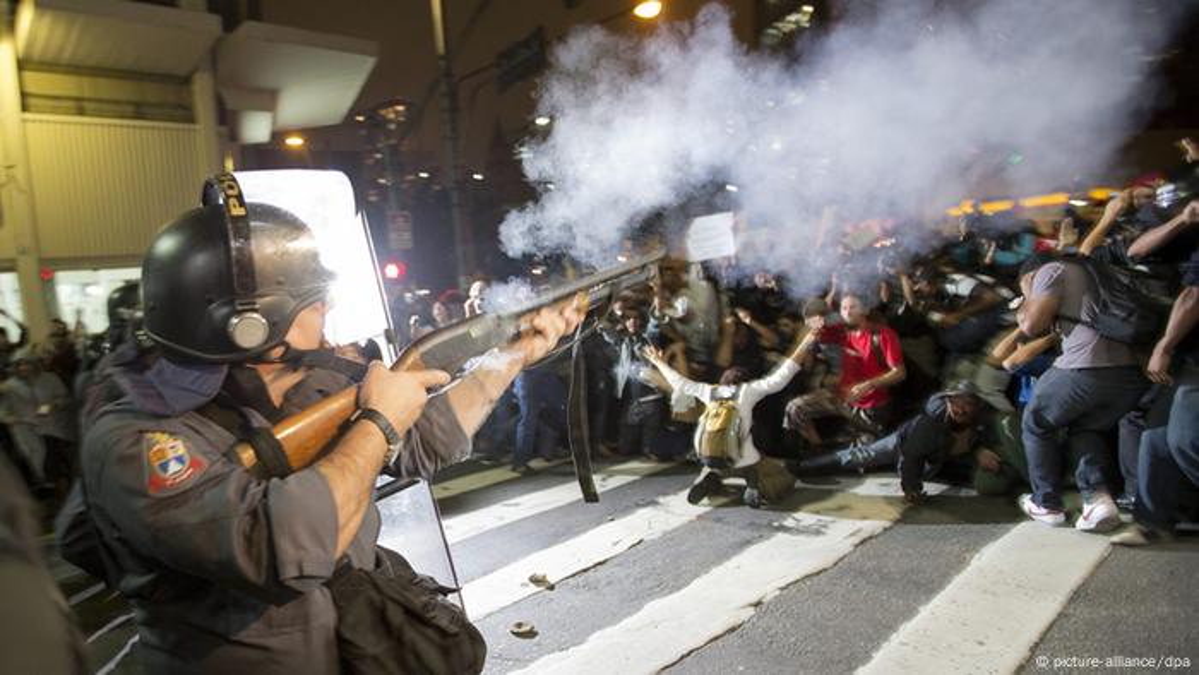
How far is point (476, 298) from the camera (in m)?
5.262
